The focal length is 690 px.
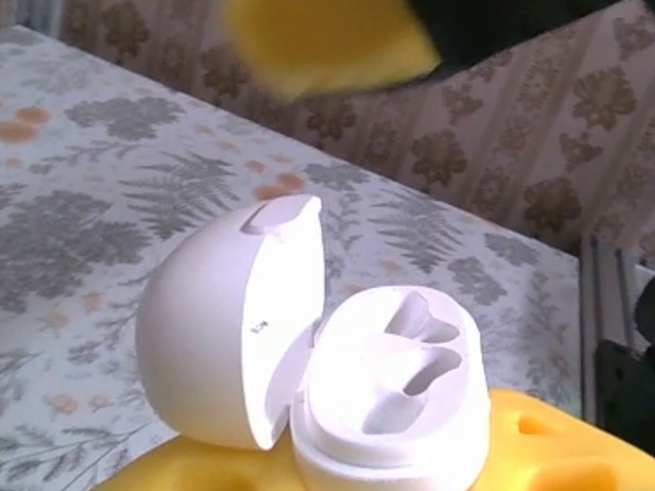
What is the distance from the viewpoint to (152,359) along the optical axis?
0.069 m

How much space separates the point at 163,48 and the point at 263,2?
75.8 cm

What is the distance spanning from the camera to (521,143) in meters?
0.758

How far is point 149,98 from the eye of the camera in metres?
0.760

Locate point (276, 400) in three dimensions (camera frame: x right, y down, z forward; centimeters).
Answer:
(-0.5, 1.5, 7.2)

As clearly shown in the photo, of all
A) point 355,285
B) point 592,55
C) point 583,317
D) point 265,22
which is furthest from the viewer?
point 592,55

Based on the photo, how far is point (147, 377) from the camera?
0.070 meters

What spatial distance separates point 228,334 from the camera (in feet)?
0.215

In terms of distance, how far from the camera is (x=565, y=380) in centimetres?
54.7

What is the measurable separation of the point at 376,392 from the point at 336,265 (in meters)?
0.513

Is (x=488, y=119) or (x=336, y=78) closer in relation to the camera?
(x=336, y=78)

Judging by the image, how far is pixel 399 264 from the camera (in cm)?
62.1

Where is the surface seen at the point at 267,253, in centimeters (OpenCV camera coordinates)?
(-0.6, 0.1, 7.2)

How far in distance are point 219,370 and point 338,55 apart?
4.25 inches

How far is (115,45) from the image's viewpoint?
0.875 metres

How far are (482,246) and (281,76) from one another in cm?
57.2

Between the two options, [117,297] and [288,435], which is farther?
[117,297]

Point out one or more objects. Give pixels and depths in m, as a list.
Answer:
- white charging case (389,435): 0.067 m
